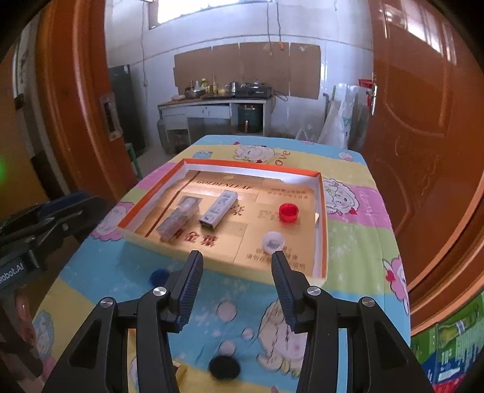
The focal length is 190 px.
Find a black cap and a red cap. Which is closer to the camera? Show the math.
Black cap: at (224, 366), depth ≈ 12.6 cm
Red cap: at (287, 212), depth ≈ 28.2 cm
Comparison: 12.6 < 28.2
Closer to the camera: black cap
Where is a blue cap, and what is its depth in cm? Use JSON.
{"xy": [158, 275], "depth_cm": 20.5}
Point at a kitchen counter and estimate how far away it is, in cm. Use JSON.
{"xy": [218, 105], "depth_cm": 157.4}
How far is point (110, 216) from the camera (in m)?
0.302
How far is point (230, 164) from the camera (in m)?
0.377
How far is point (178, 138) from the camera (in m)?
2.022
